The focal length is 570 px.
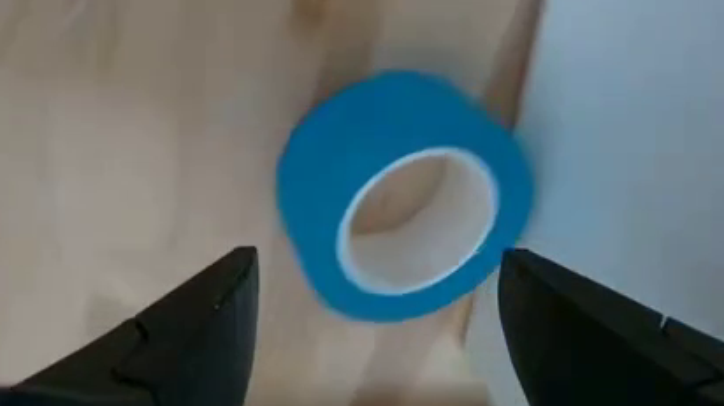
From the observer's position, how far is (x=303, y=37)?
12.7 centimetres

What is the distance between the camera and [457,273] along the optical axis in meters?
0.162

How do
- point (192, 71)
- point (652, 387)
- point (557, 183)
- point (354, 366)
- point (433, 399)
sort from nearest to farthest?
point (652, 387), point (192, 71), point (557, 183), point (354, 366), point (433, 399)

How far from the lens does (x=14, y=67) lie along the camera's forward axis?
10.9cm

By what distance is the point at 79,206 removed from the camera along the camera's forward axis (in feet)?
0.435

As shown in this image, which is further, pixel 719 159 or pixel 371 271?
pixel 371 271

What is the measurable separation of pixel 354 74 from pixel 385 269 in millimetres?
57

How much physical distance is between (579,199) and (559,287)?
60mm

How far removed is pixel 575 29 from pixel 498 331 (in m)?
0.098

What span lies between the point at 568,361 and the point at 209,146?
3.58 inches

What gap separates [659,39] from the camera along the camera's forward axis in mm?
114

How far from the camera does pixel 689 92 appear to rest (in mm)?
110

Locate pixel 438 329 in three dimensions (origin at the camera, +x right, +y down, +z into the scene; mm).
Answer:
(27, 45, 210)

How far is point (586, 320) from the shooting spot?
79 millimetres

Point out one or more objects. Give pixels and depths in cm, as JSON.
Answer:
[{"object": "blue tape roll", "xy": [403, 194], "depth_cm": 16.6}, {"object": "white bin", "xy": [707, 108], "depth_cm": 10.6}]

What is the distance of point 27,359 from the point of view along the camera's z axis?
155mm

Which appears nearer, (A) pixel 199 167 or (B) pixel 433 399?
(A) pixel 199 167

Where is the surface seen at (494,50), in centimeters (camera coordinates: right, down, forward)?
(3.4, -4.0, 14.7)
